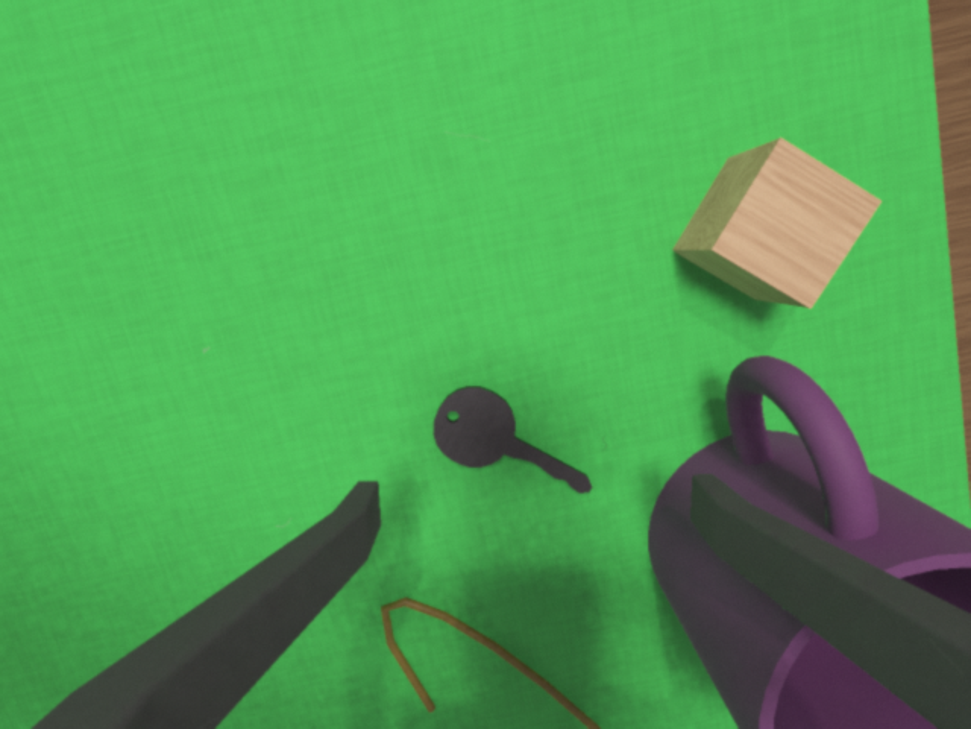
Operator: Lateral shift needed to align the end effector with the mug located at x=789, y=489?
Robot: Approximately 6.8 centimeters to the right.
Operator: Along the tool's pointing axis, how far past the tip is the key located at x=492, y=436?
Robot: About 5.1 centimeters.
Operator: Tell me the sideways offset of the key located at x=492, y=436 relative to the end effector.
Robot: From here, 1.0 centimeters to the left.
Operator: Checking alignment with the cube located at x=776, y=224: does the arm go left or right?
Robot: Hmm, right.
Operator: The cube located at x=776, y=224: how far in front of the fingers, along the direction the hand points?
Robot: Close to 2.5 centimeters.
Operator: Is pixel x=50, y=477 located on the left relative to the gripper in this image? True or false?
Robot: True
